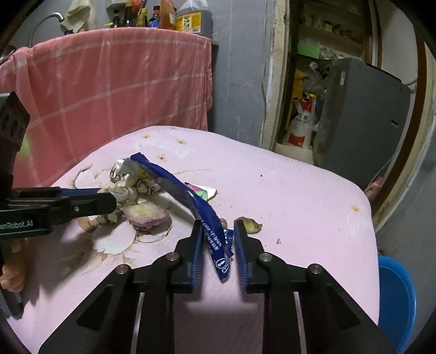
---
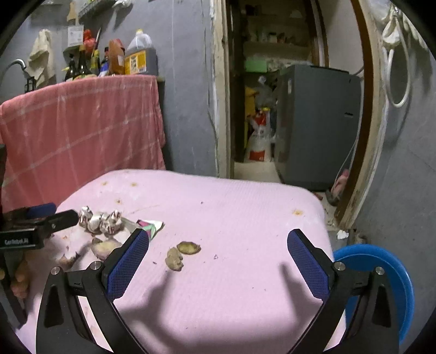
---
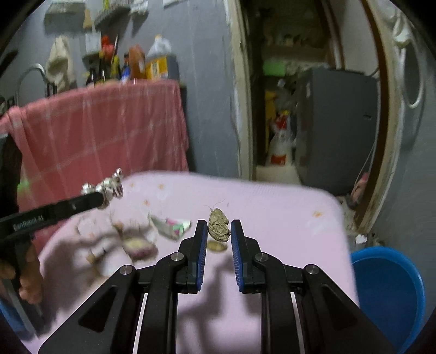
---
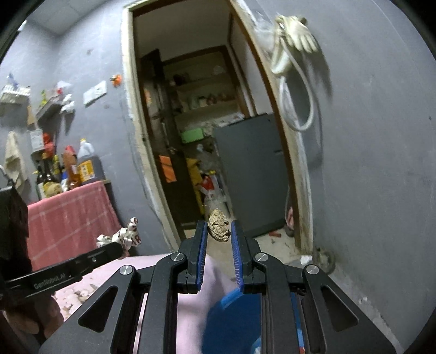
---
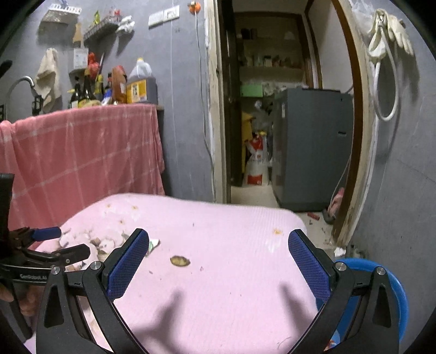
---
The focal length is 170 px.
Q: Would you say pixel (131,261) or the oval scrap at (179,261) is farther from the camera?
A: The oval scrap at (179,261)
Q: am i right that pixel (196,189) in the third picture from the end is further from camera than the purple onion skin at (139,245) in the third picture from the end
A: Yes
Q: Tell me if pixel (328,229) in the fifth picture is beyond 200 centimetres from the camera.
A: No
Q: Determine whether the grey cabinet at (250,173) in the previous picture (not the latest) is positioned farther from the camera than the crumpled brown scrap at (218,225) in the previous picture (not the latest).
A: Yes
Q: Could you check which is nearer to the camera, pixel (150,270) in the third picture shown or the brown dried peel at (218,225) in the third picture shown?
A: Pixel (150,270) in the third picture shown
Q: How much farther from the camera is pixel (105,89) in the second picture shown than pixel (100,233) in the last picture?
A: 8.1 centimetres
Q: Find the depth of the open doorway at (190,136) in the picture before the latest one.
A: Approximately 179.2 centimetres
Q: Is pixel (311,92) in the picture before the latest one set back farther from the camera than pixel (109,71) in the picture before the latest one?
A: No
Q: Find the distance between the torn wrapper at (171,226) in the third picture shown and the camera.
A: Approximately 21.4 centimetres
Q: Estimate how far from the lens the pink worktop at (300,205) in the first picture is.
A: Approximately 16.5 centimetres
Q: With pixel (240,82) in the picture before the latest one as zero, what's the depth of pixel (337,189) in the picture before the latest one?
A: Approximately -111.6 centimetres
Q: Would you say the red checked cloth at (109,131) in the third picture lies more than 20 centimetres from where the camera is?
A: Yes
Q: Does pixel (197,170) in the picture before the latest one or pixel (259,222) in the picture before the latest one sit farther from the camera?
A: Pixel (197,170) in the picture before the latest one
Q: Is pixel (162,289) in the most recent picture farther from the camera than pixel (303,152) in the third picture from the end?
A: No
